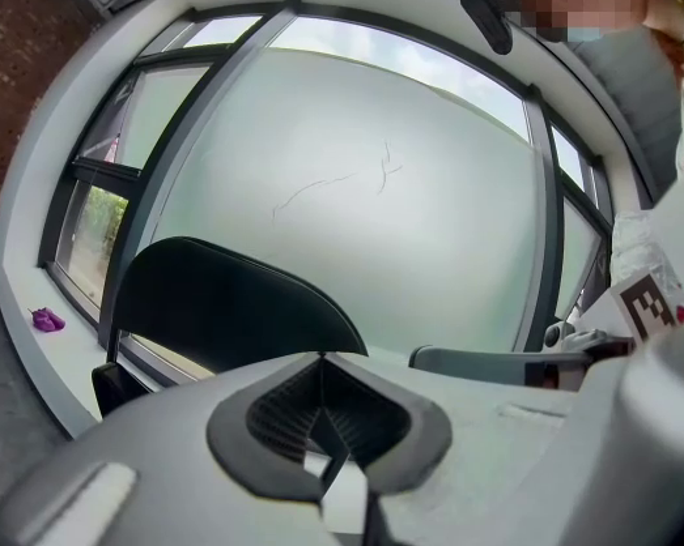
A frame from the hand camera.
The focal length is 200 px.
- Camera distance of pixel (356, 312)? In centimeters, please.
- Roughly 63.6 centimeters from the viewpoint.
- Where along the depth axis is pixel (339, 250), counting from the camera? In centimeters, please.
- 62.7 centimeters or so.
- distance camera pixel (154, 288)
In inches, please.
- Roughly 8.7 inches from the viewpoint.
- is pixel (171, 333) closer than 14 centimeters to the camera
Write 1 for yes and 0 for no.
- 0
